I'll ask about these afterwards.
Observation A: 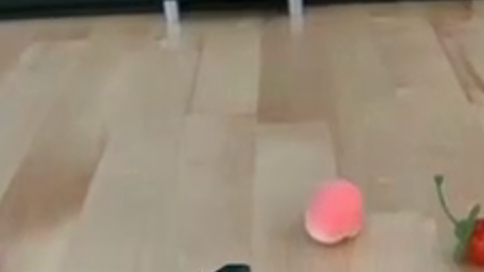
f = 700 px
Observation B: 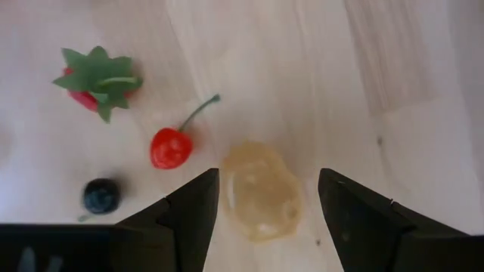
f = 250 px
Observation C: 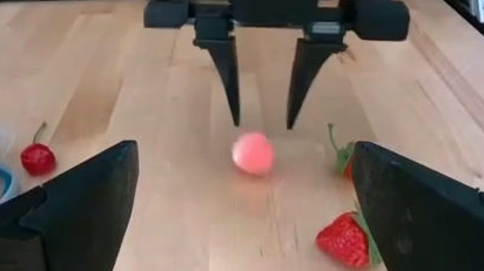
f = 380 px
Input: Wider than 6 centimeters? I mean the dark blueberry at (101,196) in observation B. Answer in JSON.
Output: {"value": false}
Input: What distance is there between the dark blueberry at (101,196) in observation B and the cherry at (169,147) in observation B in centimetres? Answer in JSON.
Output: {"value_cm": 6}
